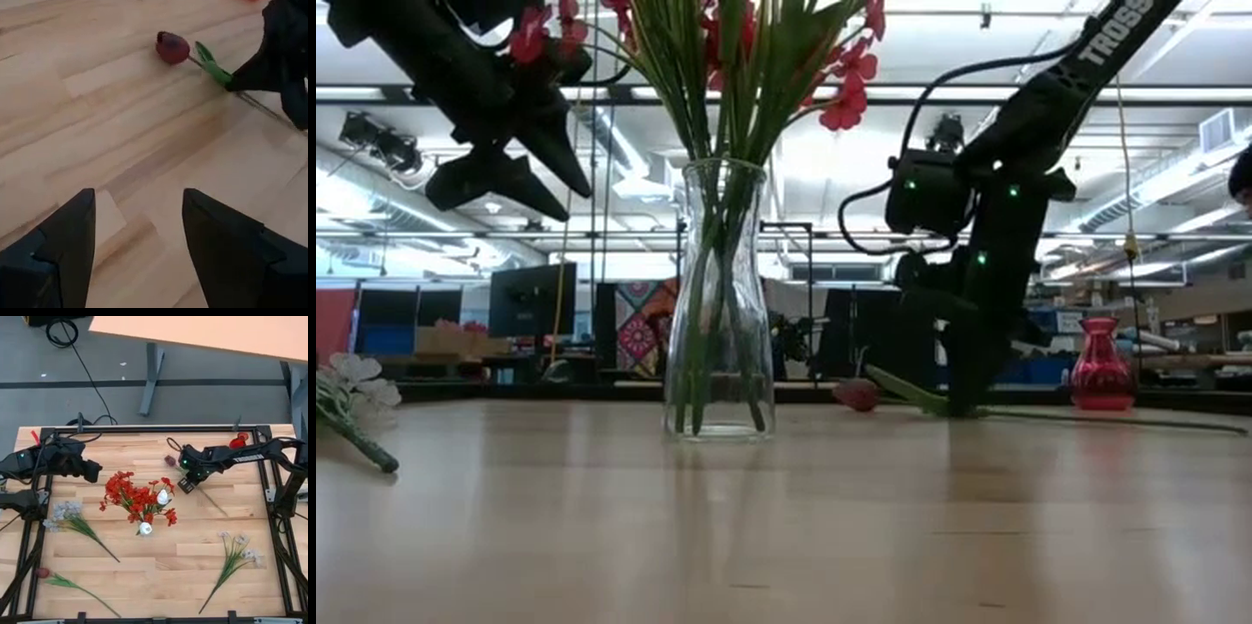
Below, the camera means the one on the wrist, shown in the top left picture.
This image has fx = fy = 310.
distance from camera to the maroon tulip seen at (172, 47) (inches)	15.1
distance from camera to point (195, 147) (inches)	15.3
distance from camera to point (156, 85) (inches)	15.0
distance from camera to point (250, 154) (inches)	17.5
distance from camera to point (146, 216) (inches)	12.6
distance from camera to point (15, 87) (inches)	10.9
